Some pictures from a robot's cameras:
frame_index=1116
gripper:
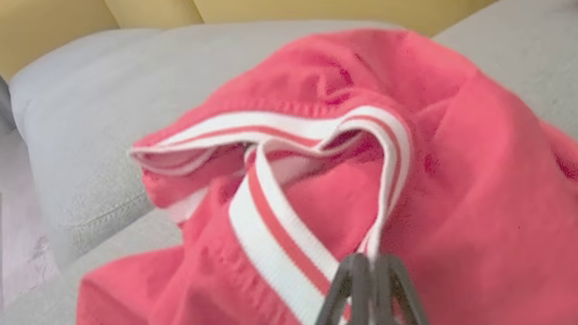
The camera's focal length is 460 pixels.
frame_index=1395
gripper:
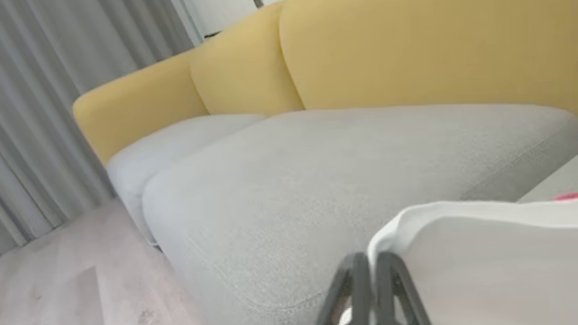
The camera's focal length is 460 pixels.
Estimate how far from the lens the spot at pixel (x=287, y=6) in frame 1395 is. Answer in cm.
Approx. 145.5 cm.
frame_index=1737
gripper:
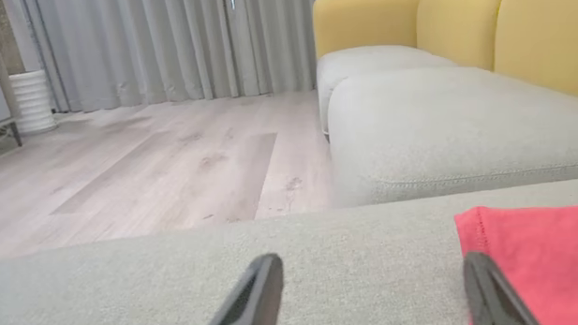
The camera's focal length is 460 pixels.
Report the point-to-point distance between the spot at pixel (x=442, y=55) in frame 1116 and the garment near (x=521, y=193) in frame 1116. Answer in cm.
Approx. 7.3 cm.
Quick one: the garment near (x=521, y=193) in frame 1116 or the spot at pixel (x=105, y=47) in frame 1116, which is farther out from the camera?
The spot at pixel (x=105, y=47) in frame 1116.
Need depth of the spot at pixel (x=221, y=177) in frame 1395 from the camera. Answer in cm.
Approx. 93.7 cm.
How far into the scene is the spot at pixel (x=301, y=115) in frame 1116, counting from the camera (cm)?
Approx. 14.5 cm.
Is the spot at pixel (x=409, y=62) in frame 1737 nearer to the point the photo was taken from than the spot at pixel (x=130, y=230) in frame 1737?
No.
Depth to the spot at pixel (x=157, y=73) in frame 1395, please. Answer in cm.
Approx. 258.1 cm.
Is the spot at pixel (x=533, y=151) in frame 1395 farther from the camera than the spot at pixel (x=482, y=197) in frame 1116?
Yes.
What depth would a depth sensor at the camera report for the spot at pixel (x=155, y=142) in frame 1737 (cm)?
Approx. 254.3 cm.
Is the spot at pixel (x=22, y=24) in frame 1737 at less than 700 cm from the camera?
Yes.
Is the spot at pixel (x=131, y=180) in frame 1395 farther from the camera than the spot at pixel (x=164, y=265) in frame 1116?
Yes.
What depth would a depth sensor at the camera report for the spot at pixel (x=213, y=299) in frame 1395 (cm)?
Approx. 62.3 cm.
